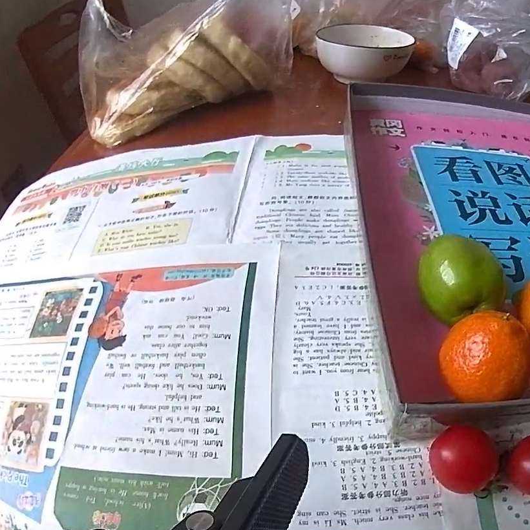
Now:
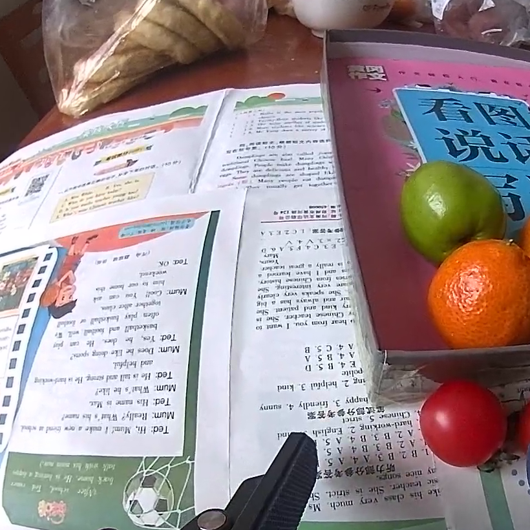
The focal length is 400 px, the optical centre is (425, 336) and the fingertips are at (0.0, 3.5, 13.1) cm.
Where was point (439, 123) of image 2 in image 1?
[452, 183]
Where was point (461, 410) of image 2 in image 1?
[463, 447]
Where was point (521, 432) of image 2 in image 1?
[511, 467]
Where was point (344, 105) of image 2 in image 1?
[367, 163]
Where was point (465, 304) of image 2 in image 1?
[468, 367]
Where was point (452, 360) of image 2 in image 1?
[457, 410]
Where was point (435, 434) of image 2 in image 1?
[441, 466]
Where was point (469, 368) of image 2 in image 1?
[471, 415]
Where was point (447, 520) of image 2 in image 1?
out of view
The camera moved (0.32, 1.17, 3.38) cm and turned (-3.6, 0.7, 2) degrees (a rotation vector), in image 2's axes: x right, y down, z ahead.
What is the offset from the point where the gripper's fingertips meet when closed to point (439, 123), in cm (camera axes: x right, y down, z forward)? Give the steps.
In image 1: (452, 183)
Lens distortion: too large to triangulate
Estimated depth ≈ 24.2 cm
Right of the camera ≈ 0.9 cm
Down from the camera ≈ -14.4 cm
From the fingertips = (right, down, depth) - fingertips = (0.9, -14.4, 24.2) - (0.0, 3.5, 13.1) = (0.9, -17.9, 11.1) cm
Between the fingers? no
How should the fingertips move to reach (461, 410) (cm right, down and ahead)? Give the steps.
In image 1: (463, 447)
Lens distortion: too large to triangulate
Estimated depth ≈ 12.6 cm
Right of the camera = (x - centre x) × depth / focal length = (461 - 425) × 12.6 / 400 = 1.1 cm
Down from the camera = (y - centre y) × depth / focal length = (410 - 336) × 12.6 / 400 = 2.3 cm
From the fingertips = (right, down, depth) - fingertips = (1.1, 2.3, 12.6) - (0.0, 3.5, 13.1) = (1.1, -1.2, -0.5) cm
Between the fingers? maybe
